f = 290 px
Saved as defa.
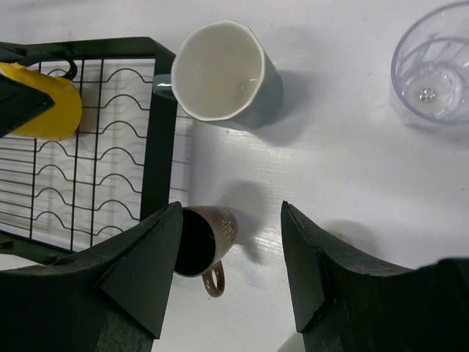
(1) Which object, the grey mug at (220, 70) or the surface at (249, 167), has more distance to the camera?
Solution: The surface at (249, 167).
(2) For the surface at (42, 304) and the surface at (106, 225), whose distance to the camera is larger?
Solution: The surface at (106, 225).
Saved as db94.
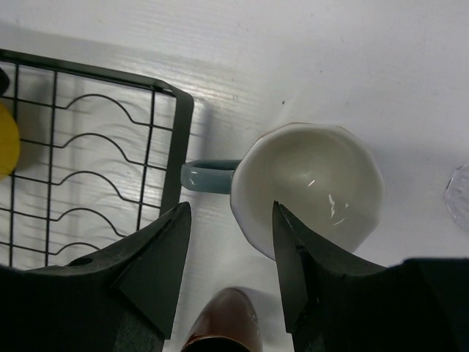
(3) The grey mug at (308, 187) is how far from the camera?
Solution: 18.8 cm.
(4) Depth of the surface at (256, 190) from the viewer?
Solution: 17.6 cm.
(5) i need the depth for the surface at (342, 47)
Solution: 24.8 cm.
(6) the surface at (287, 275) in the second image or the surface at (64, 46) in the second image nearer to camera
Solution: The surface at (287, 275) in the second image.
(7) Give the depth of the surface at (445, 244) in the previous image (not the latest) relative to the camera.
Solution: 27.3 cm.
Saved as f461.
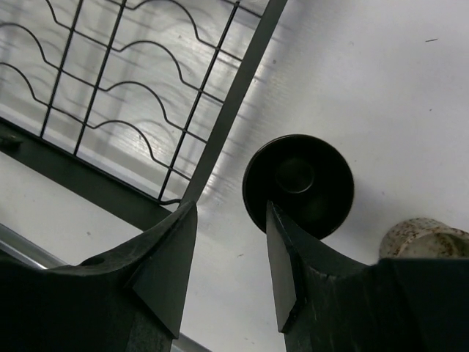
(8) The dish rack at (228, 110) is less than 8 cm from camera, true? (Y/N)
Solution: N.
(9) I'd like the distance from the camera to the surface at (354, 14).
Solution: 23.2 cm.
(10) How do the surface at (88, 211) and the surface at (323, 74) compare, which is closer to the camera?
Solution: The surface at (323, 74).
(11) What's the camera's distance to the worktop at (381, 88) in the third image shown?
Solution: 23.6 cm.
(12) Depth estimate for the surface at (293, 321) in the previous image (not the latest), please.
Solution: 8.6 cm.
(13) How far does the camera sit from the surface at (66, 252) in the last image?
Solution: 30.8 cm.
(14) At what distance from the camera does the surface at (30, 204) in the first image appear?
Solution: 46.4 cm.
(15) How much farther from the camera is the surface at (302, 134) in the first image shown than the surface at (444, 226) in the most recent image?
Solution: 11.1 cm.
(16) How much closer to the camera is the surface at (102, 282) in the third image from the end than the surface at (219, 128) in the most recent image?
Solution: 13.3 cm.
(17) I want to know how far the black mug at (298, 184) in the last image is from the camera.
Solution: 24.9 cm.
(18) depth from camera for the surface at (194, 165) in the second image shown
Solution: 18.1 cm.
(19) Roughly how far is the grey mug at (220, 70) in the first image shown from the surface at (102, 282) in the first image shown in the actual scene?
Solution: 24.1 cm.
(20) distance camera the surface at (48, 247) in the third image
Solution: 31.1 cm.
